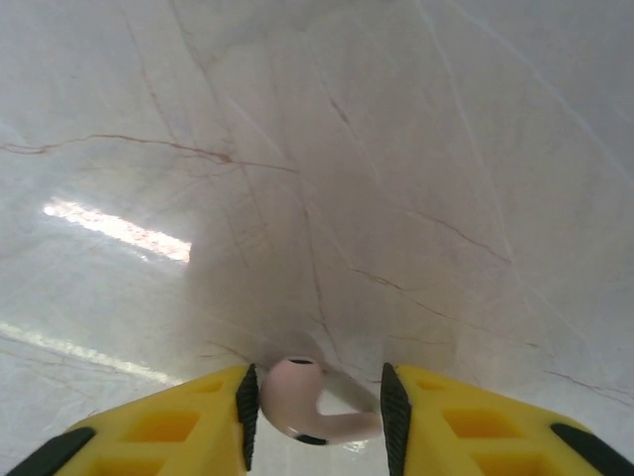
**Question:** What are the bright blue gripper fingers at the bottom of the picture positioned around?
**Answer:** The gripper fingers are yellow with black tips, not blue, and they are on either side of a pale pink earbud.

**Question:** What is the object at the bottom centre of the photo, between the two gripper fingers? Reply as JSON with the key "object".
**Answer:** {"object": "earbud"}

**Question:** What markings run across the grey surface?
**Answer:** Thin reddish-brown and whitish veins run across it, like those in marble.

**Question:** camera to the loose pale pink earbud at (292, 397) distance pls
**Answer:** approx. 86 millimeters

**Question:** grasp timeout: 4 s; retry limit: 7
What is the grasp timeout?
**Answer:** The grasp timeout is 4 s.

